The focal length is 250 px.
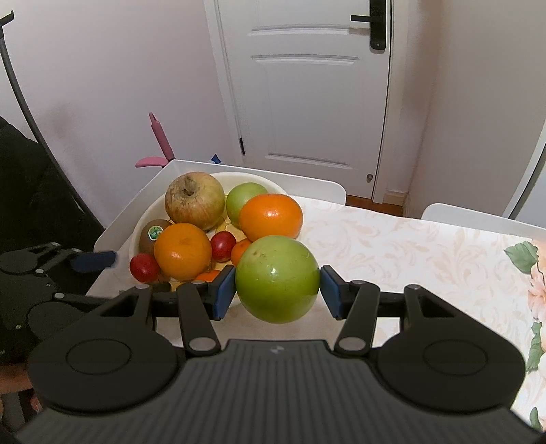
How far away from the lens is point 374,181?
127.7cm

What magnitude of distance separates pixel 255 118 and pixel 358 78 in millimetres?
567

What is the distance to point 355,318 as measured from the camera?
0.070 meters

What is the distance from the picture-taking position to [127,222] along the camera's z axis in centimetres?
30.5

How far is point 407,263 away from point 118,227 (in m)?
0.361

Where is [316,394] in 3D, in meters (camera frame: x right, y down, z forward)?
(0.008, 0.037, 0.041)

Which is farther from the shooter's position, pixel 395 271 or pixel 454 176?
pixel 454 176

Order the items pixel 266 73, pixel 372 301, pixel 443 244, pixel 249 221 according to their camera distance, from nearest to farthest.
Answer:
1. pixel 372 301
2. pixel 249 221
3. pixel 443 244
4. pixel 266 73

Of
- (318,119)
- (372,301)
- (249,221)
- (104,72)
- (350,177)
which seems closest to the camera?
(372,301)

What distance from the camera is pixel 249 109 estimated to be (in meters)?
1.228

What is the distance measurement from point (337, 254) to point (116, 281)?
0.267m

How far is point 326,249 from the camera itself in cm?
27.9

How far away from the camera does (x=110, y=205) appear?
28.51 inches

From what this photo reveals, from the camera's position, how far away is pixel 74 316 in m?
0.107

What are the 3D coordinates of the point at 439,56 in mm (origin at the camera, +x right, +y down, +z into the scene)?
(613, -582, 673)

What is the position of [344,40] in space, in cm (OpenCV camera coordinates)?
(27.5, -68.9, 83.2)

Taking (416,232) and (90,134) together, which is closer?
(416,232)

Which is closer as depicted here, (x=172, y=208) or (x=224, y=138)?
(x=172, y=208)

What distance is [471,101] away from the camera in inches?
17.55

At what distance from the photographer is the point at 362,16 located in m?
0.707

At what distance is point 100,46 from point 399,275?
915 millimetres

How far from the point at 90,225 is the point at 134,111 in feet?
1.400

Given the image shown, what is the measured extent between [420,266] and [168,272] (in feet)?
0.872
